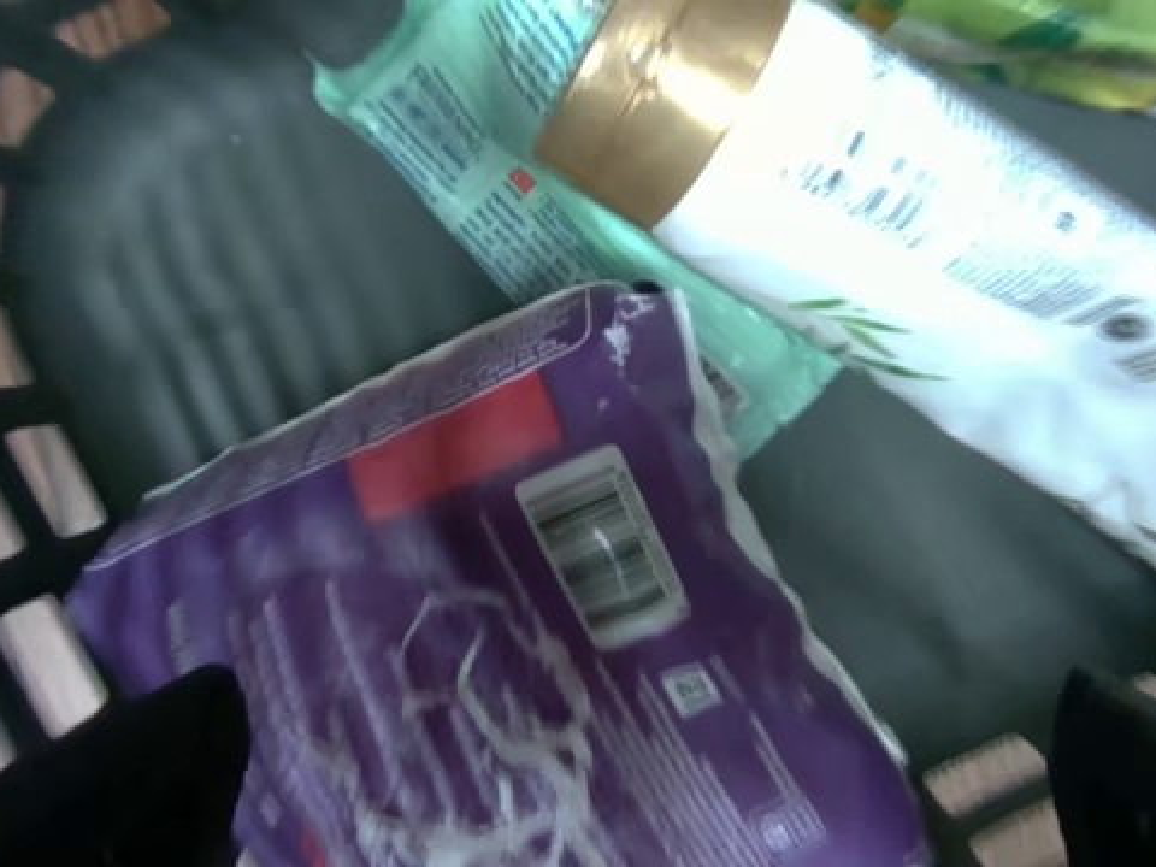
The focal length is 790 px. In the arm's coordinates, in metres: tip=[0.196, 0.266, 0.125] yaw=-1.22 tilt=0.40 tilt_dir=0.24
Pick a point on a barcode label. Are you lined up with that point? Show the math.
Barcode label: at (581, 504)
Where the gripper would land: (621, 623)
Error right in the picture ≈ -0.007 m
Error up in the picture ≈ 0.019 m
Picture right, in the arm's axes = (cos(yaw), sin(yaw)) = (cos(-1.22), sin(-1.22)) = (0.344, -0.939)
Picture up, in the arm's axes = (-sin(yaw), cos(yaw)) = (0.939, 0.344)
Move = error right × picture right + error up × picture up = -0.007 × (0.344, -0.939) + 0.019 × (0.939, 0.344) = (0.015, 0.013) m
New position = tip + move = (0.196, 0.266) + (0.015, 0.013) = (0.211, 0.279) m
Distance to move = √(0.015² + 0.013²) = 0.01985 m
Lined up (within 0.02 m)? 0.01985 < 0.02, so yes
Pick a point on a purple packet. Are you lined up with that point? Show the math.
Purple packet: at (466, 567)
Where the gripper would land: (621, 623)
Error right in the picture ≈ -0.027 m
Error up in the picture ≈ 0.009 m
Picture right, in the arm's axes = (cos(yaw), sin(yaw)) = (cos(-1.22), sin(-1.22)) = (0.344, -0.939)
Picture up, in the arm's axes = (-sin(yaw), cos(yaw)) = (0.939, 0.344)
Move = error right × picture right + error up × picture up = -0.027 × (0.344, -0.939) + 0.009 × (0.939, 0.344) = (-0.001, 0.028) m
New position = tip + move = (0.196, 0.266) + (-0.001, 0.028) = (0.195, 0.294) m
Distance to move = √((-0.001)² + 0.028²) = 0.028 m
Lined up (within 0.02 m)? 0.028 ≥ 0.02, so no
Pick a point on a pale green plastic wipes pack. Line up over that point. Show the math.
Pale green plastic wipes pack: at (449, 95)
Where the gripper would land: (621, 623)
Error right in the picture ≈ -0.037 m
Error up in the picture ≈ 0.104 m
Picture right, in the arm's axes = (cos(yaw), sin(yaw)) = (cos(-1.22), sin(-1.22)) = (0.344, -0.939)
Picture up, in the arm's axes = (-sin(yaw), cos(yaw)) = (0.939, 0.344)
Move = error right × picture right + error up × picture up = -0.037 × (0.344, -0.939) + 0.104 × (0.939, 0.344) = (0.085, 0.071) m
New position = tip + move = (0.196, 0.266) + (0.085, 0.071) = (0.281, 0.337) m
Distance to move = √(0.085² + 0.071²) = 0.111 m
Lined up already (within 0.02 m)? 0.111 ≥ 0.02, so no
